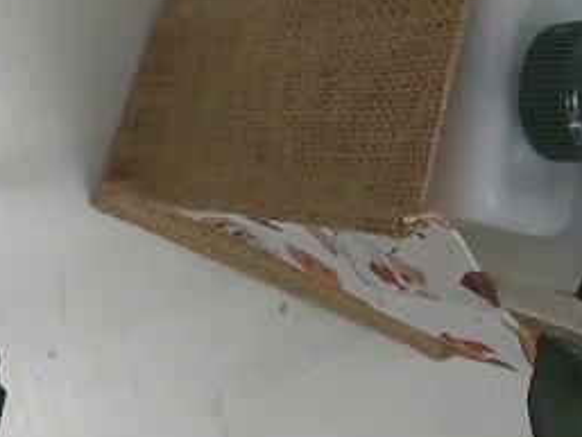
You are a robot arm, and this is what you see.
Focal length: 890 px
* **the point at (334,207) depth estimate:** 24.3 centimeters
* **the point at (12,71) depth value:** 30.8 centimeters
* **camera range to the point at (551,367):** 13.5 centimeters
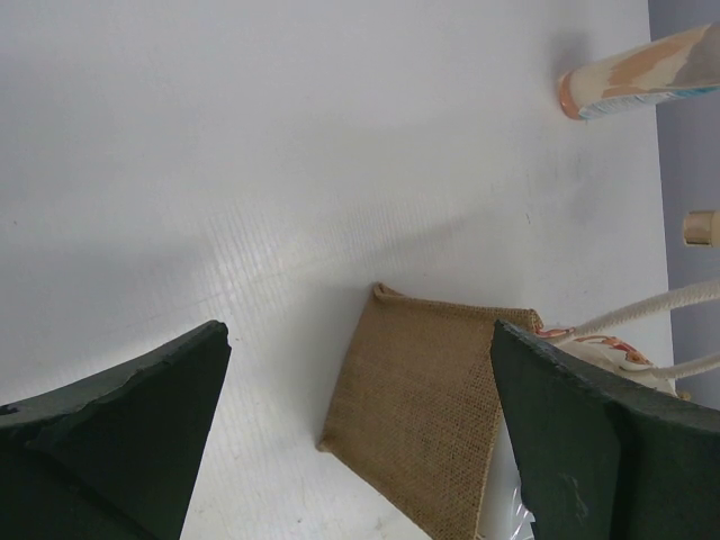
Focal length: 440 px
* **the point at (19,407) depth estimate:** 7.8 centimeters
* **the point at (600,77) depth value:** 43.0 centimeters
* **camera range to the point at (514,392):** 12.2 centimeters
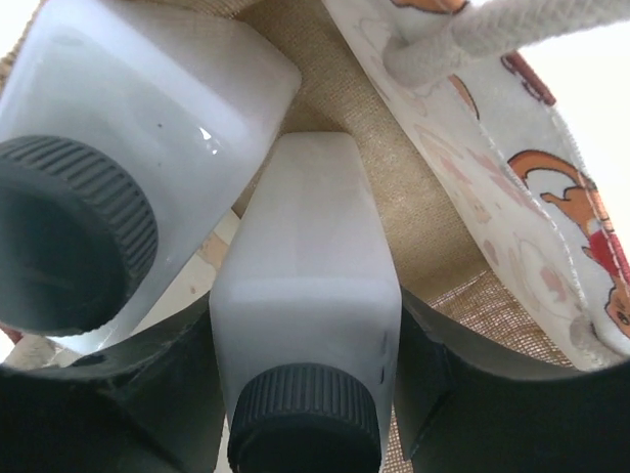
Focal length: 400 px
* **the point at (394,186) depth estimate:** 24.7 centimeters
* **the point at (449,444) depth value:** 7.6 centimeters
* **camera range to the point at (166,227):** 8.0 centimeters
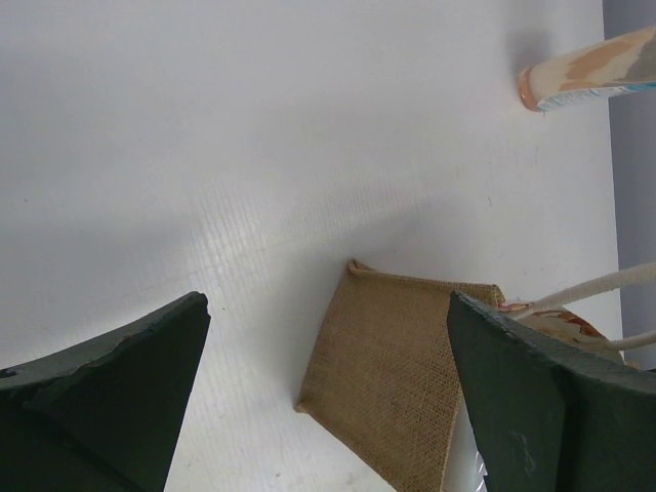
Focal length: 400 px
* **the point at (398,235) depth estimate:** 38.8 centimeters
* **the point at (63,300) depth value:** 24.9 centimeters
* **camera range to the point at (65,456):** 7.3 centimeters
